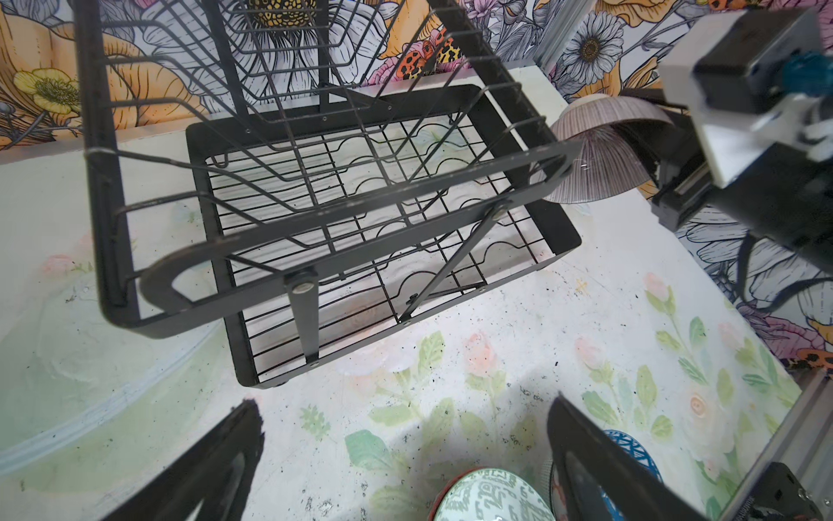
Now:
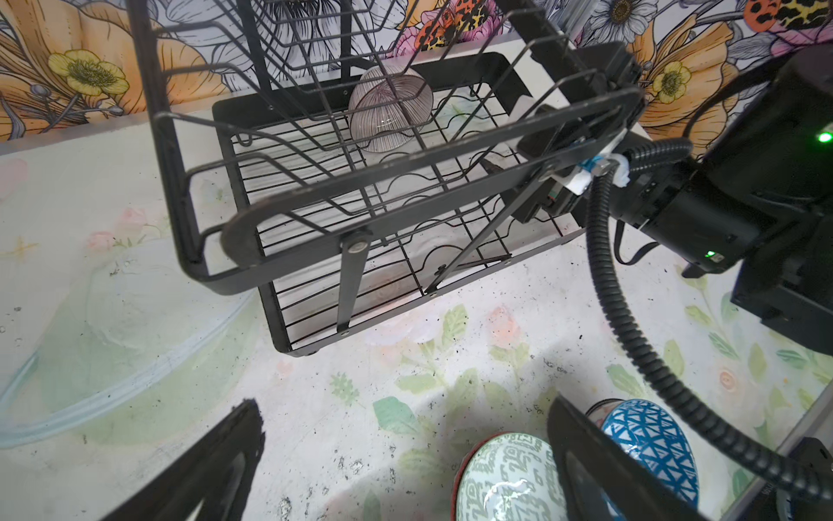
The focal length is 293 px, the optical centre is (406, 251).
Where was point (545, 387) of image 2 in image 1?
[521, 417]
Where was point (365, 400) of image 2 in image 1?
[336, 434]
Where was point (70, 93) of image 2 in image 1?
[36, 110]
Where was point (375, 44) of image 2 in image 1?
[357, 72]
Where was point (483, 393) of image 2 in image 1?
[459, 424]
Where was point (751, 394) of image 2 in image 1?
[720, 419]
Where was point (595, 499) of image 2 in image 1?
on the gripper
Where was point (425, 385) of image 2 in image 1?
[400, 417]
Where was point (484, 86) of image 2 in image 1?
[463, 115]
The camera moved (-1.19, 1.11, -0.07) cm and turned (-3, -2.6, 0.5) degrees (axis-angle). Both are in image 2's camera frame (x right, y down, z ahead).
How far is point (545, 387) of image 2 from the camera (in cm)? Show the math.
Same point in image 1: (521, 417)
Lens distortion: small, but non-square pixels can throw off triangulation
Depth ≈ 34.8 cm
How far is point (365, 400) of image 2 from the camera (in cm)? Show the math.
Same point in image 1: (336, 434)
Lens distortion: small, but non-square pixels can throw off triangulation
Depth ≈ 31.1 cm
